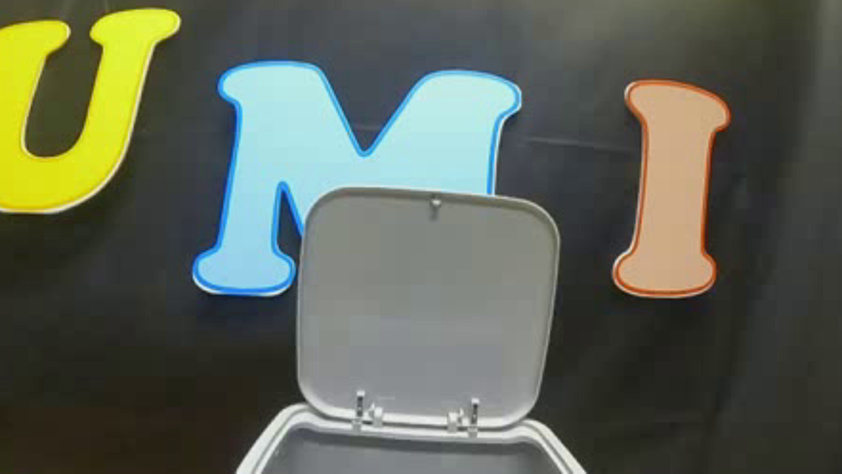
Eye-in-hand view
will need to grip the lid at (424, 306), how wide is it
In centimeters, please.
Approx. 19.4 cm
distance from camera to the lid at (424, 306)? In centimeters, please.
Approx. 45.3 cm
